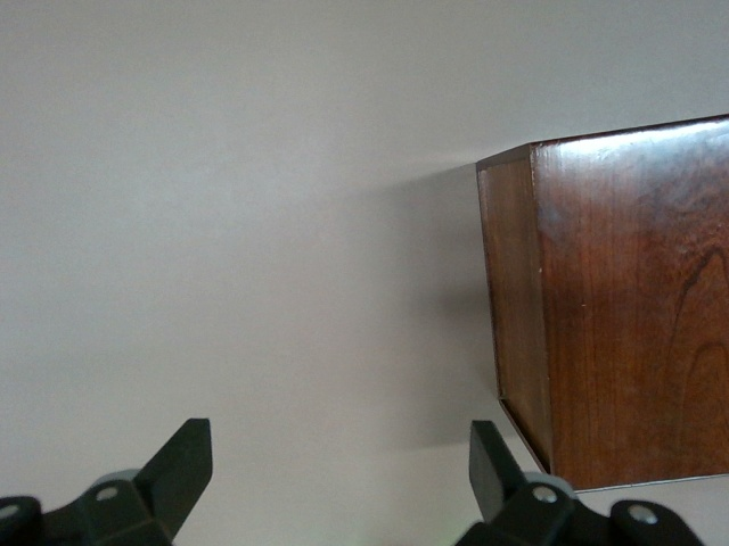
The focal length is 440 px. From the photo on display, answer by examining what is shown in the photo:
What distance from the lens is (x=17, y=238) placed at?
61.6 cm

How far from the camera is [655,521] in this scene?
0.303ft

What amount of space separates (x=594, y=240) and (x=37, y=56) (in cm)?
71.1

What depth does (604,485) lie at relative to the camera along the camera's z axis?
0.434 meters

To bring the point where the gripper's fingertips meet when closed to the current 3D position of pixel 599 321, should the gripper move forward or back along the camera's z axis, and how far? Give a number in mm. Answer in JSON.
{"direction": "forward", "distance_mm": 242}

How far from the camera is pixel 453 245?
609 millimetres

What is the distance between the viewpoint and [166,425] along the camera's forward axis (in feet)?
2.172

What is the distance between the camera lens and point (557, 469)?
1.422 feet

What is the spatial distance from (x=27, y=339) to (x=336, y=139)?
21.12 inches

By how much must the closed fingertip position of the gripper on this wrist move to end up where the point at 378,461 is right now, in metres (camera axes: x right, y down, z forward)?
(0.026, 0.216, 0.503)

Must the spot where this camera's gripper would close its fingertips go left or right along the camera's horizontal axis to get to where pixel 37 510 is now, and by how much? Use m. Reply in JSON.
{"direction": "left", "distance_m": 0.078}

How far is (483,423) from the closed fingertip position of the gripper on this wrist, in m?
0.053

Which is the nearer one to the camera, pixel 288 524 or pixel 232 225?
pixel 232 225

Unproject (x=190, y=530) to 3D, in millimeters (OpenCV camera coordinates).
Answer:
(-280, 400, 692)

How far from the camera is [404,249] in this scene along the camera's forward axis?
611mm

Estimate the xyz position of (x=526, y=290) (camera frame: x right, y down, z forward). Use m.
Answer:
(0.160, 0.013, 0.444)

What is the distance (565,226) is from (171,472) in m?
0.370

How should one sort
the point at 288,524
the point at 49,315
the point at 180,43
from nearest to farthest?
the point at 180,43
the point at 49,315
the point at 288,524

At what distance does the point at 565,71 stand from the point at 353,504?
689 mm

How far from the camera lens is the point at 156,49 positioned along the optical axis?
22.50 inches

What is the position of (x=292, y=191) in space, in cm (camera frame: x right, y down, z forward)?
(-10.3, -11.7, 60.0)

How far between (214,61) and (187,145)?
114 millimetres

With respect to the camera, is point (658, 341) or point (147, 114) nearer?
point (658, 341)

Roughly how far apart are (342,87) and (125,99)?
0.948 ft

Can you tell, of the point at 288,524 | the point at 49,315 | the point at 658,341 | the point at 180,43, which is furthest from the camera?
the point at 288,524

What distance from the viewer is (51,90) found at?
1.910ft

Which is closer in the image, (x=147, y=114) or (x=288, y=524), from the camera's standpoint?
(x=147, y=114)
